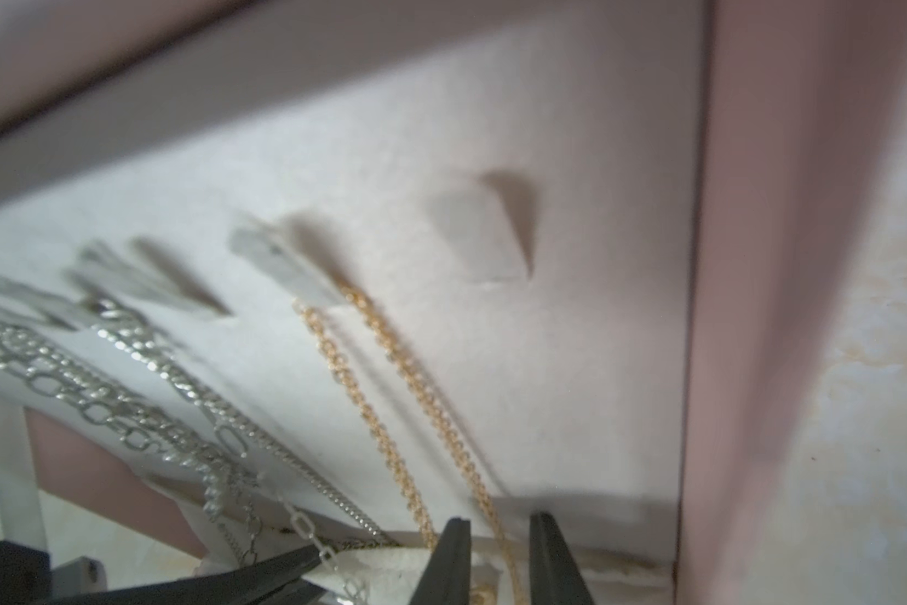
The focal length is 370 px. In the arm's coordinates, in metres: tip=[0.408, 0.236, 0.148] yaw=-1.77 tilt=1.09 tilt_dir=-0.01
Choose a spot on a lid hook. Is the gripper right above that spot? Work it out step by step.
Lid hook: pixel (288, 264)
Going straight down, the gripper lands at: (499, 523)
Error right in the image ≈ -0.007 m
Error up in the image ≈ 0.025 m
Image right, in the arm's axes = (cos(yaw), sin(yaw)) = (cos(-1.77), sin(-1.77)) = (-0.198, -0.980)
Image up, in the arm's axes = (-sin(yaw), cos(yaw)) = (0.980, -0.198)
Move = error right * image right + error up * image up = -0.007 * (-0.198, -0.980) + 0.025 * (0.980, -0.198) = (0.026, 0.002) m
New position = tip + move = (0.408, 0.236) + (0.026, 0.002) = (0.434, 0.238) m
Length of the move = sqrt(0.026^2 + 0.002^2) = 0.026 m
Lined up (within 0.02 m)? 0.026 >= 0.02, so no
